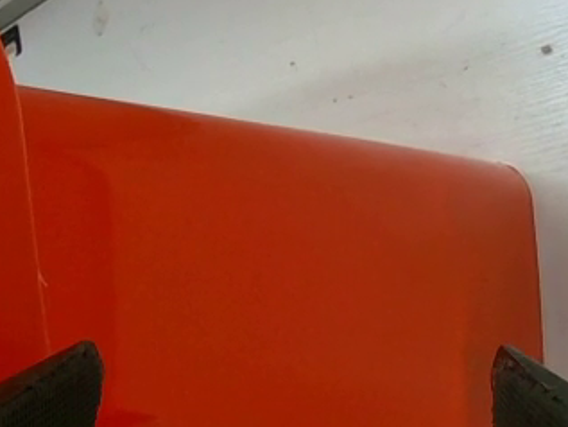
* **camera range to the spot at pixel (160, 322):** 199 mm
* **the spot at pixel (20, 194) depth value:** 155 mm
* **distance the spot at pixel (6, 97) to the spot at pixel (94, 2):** 634 mm
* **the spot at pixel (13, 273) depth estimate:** 152 mm
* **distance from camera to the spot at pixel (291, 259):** 253 mm
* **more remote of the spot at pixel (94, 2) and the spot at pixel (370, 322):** the spot at pixel (94, 2)
